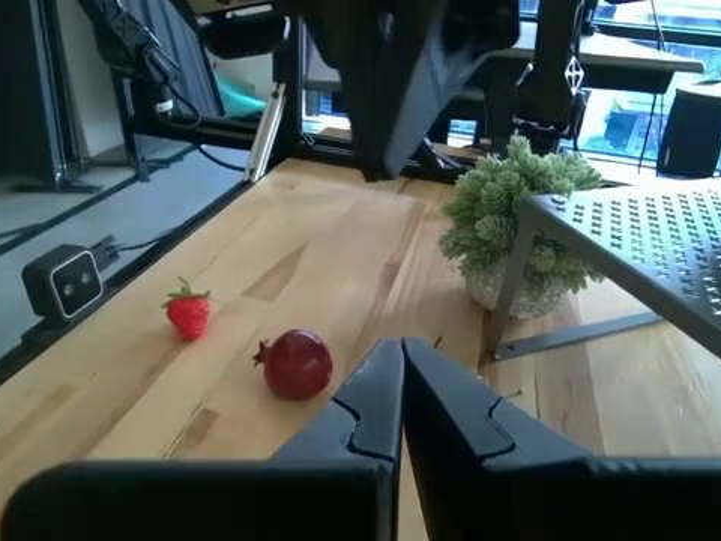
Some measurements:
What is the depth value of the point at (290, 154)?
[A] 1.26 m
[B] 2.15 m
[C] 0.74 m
[C]

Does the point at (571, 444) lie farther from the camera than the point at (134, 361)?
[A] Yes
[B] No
[B]

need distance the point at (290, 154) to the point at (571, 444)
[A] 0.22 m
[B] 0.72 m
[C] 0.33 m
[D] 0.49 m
[B]

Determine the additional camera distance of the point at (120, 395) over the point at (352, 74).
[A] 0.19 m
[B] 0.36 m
[A]

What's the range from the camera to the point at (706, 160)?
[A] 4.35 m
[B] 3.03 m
[B]

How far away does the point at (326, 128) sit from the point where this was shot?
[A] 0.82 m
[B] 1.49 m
[A]

